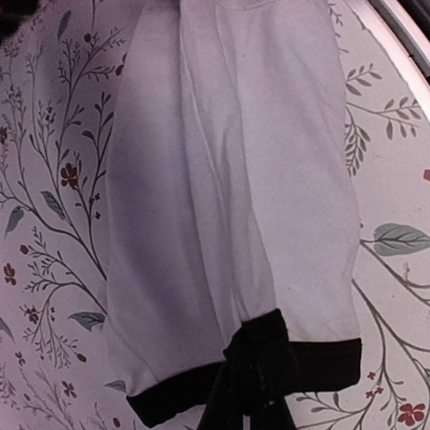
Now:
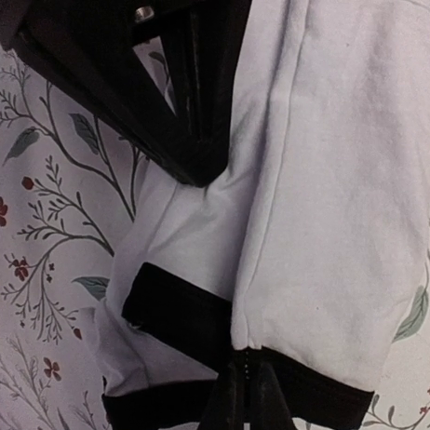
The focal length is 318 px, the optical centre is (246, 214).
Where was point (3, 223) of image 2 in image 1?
[13, 283]
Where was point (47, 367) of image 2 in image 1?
[65, 388]
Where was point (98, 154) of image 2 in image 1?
[64, 220]
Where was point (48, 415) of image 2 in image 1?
[74, 428]
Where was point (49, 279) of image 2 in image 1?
[53, 319]
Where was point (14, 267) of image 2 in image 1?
[28, 315]
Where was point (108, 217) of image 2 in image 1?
[80, 266]
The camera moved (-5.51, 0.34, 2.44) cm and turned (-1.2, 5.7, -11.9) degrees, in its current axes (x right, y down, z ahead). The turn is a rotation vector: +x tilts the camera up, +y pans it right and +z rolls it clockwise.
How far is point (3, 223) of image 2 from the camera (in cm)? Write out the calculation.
Match in image 1: (13, 283)
Lens distortion: too large to triangulate
Depth ≈ 14.3 cm
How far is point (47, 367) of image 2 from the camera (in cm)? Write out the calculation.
Match in image 1: (65, 388)
Lens distortion: too large to triangulate
Depth ≈ 13.9 cm
